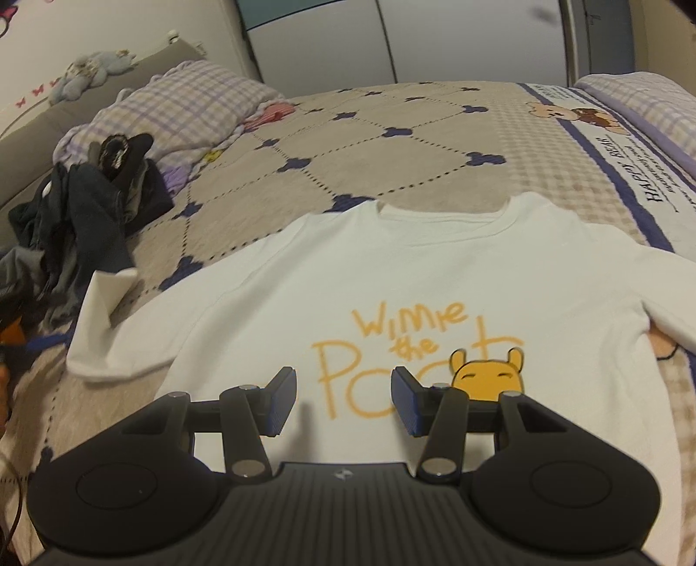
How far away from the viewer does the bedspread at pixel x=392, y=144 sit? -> roughly 50.1 cm
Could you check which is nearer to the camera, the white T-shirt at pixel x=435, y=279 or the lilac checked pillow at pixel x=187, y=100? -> the white T-shirt
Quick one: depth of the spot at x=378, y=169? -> roughly 43.5 cm
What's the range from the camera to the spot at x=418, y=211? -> roughly 32.7 cm
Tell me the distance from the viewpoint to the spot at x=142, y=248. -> roughly 44.1 cm
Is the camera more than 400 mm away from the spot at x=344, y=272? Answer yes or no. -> no
